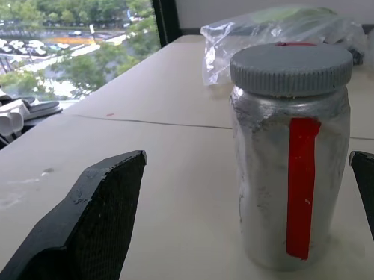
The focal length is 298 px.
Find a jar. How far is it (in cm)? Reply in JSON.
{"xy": [290, 176], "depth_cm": 11.4}
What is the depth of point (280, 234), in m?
0.133
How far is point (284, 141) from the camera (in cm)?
10.6
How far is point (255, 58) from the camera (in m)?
0.115
